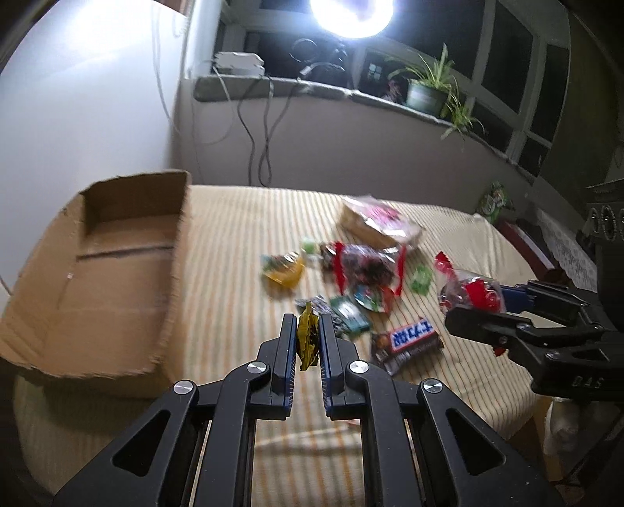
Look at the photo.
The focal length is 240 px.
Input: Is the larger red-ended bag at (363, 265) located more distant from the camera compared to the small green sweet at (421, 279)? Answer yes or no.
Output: no
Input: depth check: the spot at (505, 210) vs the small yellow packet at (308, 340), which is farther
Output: spot at (505, 210)
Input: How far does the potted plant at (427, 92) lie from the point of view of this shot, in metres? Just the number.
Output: 0.576
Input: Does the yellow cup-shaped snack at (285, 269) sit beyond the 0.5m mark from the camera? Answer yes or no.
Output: no
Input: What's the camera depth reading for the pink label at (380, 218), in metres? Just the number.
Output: 0.300
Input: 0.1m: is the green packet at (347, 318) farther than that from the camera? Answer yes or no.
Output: yes
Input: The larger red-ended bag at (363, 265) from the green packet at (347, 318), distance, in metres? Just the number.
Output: 0.055
